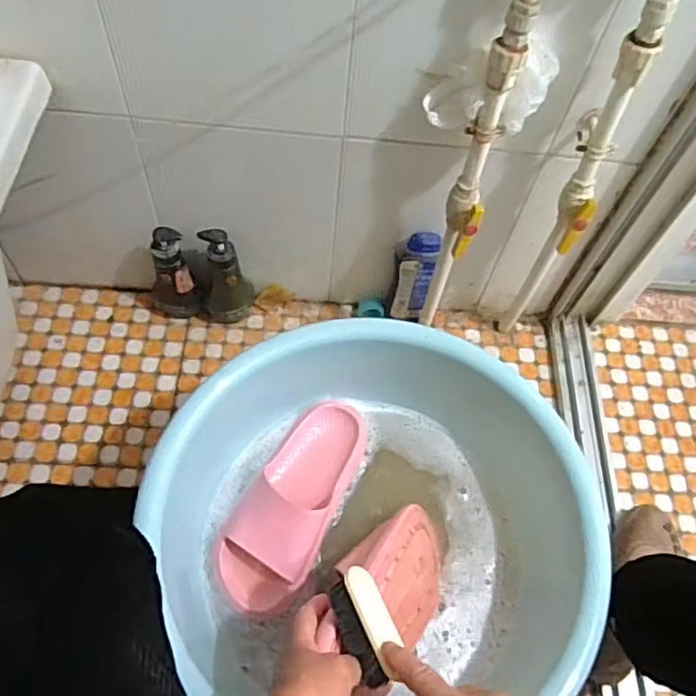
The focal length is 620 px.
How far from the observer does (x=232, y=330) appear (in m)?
1.01

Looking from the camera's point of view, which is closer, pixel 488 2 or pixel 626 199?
pixel 488 2

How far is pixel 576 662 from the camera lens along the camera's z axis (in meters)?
0.53

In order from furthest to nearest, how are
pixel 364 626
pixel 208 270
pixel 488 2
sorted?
pixel 208 270 > pixel 488 2 > pixel 364 626

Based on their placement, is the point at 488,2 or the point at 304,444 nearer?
the point at 488,2

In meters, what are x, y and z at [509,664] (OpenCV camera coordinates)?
(0.168, 0.329, 0.626)

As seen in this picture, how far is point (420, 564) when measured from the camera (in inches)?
25.75

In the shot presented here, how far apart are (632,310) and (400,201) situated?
0.49 meters

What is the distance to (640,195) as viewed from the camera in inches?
31.26

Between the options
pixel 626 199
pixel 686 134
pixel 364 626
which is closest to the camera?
pixel 364 626

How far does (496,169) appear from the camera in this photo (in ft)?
2.59

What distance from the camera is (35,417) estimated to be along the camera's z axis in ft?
3.03

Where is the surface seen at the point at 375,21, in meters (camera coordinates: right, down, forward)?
(0.027, -0.320, 0.617)

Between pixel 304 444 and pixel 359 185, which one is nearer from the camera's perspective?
pixel 304 444

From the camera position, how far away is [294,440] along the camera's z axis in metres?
0.72

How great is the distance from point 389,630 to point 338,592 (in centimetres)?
5.2

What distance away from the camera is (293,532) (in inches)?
25.28

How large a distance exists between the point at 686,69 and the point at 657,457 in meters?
0.56

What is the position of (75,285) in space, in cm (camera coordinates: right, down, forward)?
(-45.3, -10.4, 103.9)

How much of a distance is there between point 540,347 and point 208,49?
2.219 feet

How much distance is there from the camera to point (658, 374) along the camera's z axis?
1018 millimetres

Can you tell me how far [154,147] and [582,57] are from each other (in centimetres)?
50.6

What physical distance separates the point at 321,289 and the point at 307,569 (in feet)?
1.67
